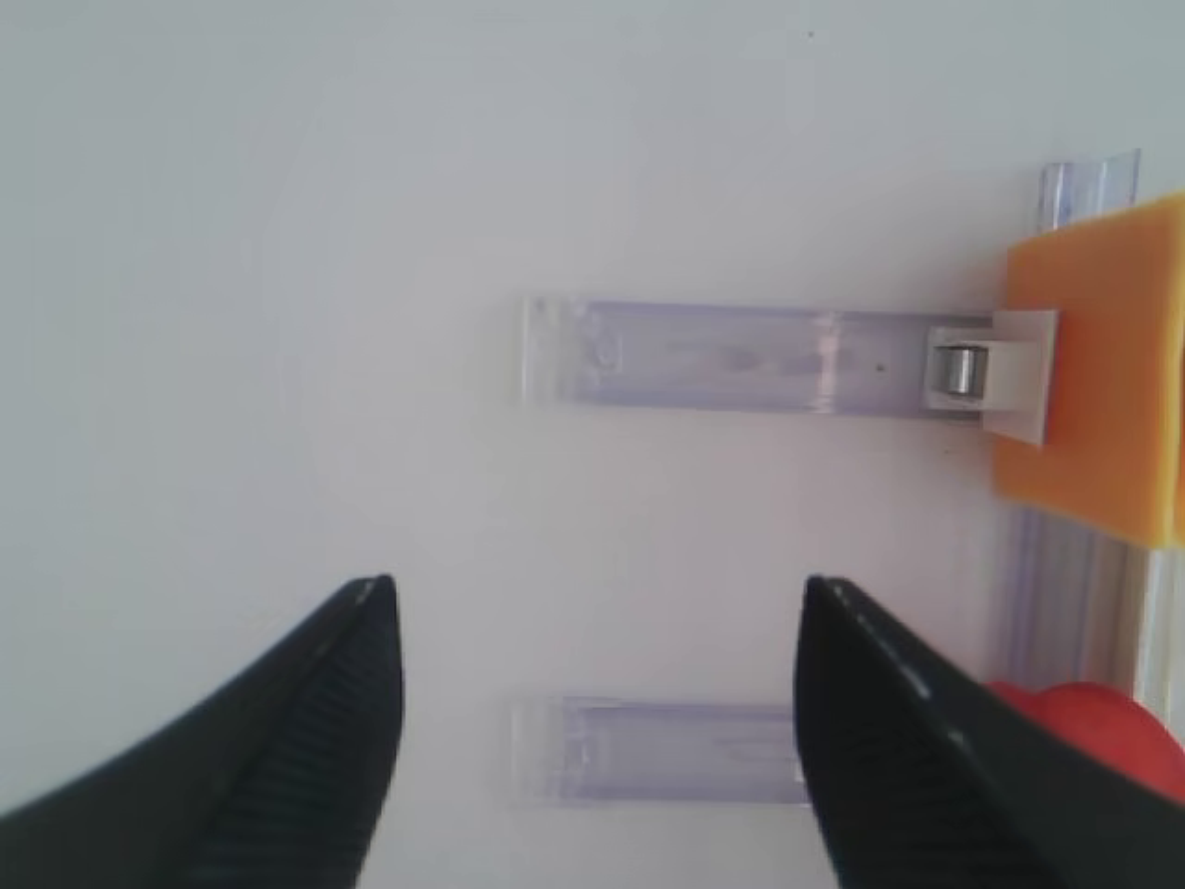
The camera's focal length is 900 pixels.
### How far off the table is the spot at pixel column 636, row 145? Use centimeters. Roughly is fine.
0 cm

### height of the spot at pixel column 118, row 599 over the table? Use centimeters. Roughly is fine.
0 cm

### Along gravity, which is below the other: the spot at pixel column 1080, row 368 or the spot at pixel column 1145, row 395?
the spot at pixel column 1080, row 368

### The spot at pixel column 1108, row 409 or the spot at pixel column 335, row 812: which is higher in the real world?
the spot at pixel column 335, row 812

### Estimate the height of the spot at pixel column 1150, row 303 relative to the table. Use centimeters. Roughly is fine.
8 cm

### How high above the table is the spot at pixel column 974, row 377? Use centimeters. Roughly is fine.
3 cm

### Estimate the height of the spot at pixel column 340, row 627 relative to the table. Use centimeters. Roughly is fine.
21 cm

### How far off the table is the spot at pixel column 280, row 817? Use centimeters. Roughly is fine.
23 cm

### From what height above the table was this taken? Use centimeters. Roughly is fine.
30 cm

